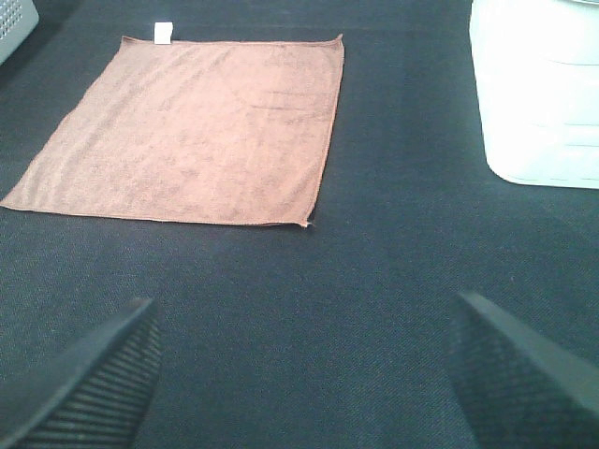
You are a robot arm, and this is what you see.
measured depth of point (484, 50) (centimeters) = 53.0
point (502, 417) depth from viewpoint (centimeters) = 9.4
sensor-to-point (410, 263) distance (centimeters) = 41.6
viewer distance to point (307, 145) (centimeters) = 52.2
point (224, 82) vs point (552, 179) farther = point (224, 82)
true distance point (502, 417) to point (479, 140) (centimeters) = 45.7
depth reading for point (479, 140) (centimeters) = 50.9
